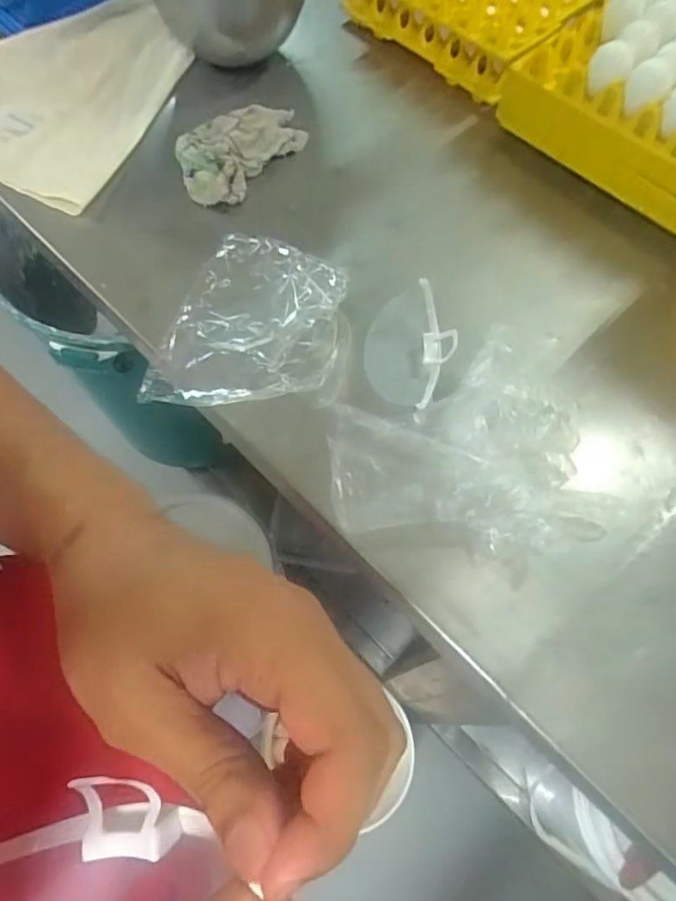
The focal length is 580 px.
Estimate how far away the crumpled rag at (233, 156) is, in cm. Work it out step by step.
Edge pixels: (186, 192), (307, 132)
Real span: about 16.1 cm
Span in the image = sqrt((307 - 186)^2 + (192 - 132)^2) = 135 px
Distance from the camera = focal length * real span / span in the image = 580 * 16.1 / 135 = 69.2 cm
